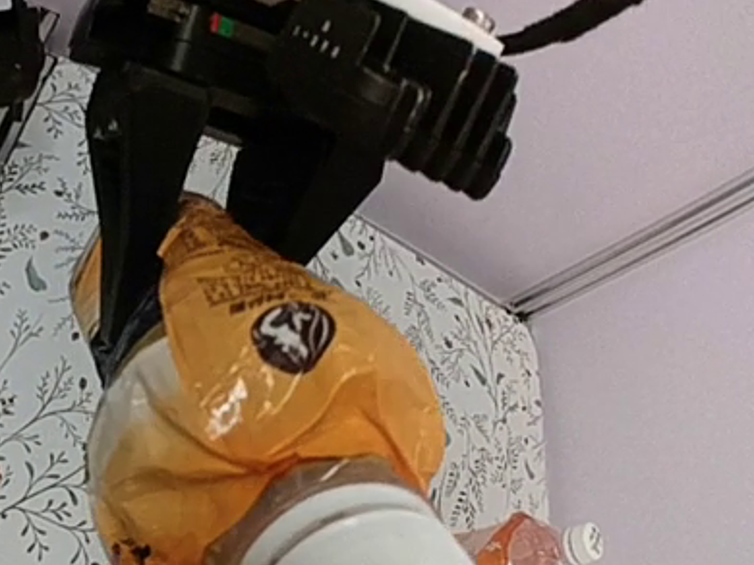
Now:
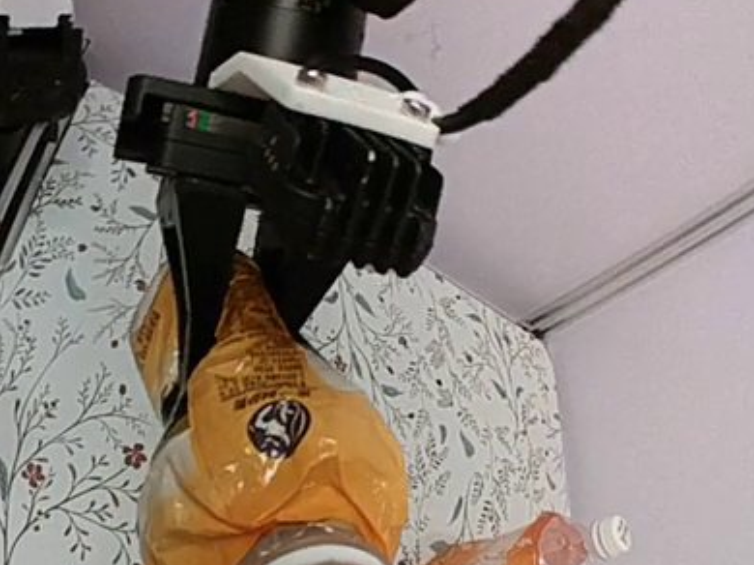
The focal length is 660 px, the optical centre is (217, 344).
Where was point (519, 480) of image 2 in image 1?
[496, 470]
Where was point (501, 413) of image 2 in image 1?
[480, 400]
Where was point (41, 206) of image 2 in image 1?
[2, 192]
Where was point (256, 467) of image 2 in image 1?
moved
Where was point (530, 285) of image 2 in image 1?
[517, 265]
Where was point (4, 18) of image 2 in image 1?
out of view
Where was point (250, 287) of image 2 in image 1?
moved
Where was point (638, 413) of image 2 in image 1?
[621, 403]
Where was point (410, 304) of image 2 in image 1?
[389, 288]
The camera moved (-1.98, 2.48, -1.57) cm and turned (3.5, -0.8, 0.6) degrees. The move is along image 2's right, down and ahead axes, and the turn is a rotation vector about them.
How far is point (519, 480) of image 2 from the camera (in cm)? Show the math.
Match in image 1: (496, 470)
Lens distortion: too large to triangulate
Estimated depth ≈ 69.2 cm
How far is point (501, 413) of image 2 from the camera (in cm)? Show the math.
Match in image 1: (480, 400)
Lens distortion: too large to triangulate
Estimated depth ≈ 72.7 cm
